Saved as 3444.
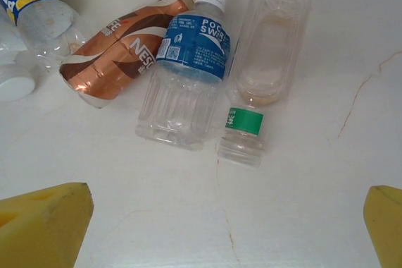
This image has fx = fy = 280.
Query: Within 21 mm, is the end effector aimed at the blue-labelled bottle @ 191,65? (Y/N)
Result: N
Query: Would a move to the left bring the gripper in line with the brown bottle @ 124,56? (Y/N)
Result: Y
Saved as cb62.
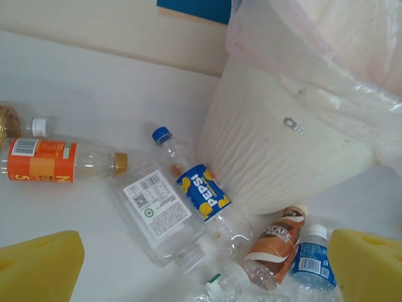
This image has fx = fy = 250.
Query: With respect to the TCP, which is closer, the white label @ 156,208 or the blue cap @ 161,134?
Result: Should be the white label.
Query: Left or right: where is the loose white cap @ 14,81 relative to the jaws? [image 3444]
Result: Left, that's it.
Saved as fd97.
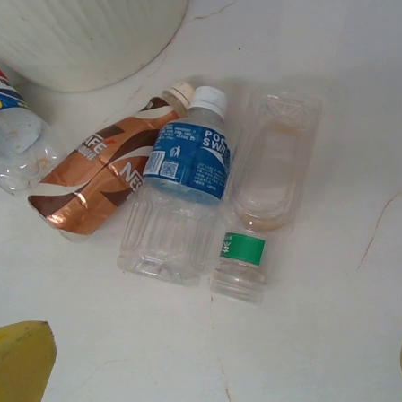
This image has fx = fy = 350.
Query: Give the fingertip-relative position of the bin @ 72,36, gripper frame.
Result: 122 mm to the left, 75 mm up and 239 mm forward, gripper frame.
